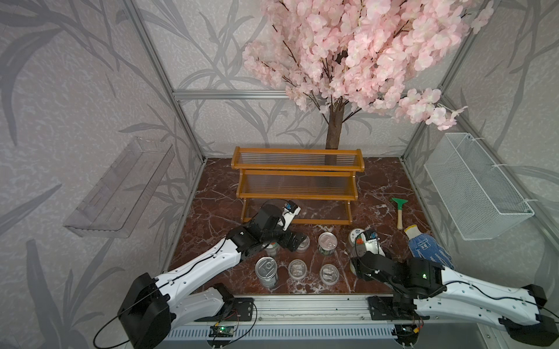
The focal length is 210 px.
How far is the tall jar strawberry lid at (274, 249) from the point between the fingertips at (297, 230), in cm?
12.5
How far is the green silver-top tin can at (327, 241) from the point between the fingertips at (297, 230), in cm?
15.1
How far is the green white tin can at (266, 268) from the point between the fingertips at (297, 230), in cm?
16.7
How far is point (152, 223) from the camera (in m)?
0.867
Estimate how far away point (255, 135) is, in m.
1.166
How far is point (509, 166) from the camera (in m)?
0.677
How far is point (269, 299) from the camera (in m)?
0.781
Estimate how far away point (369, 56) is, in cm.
46.4
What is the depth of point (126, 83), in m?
0.733
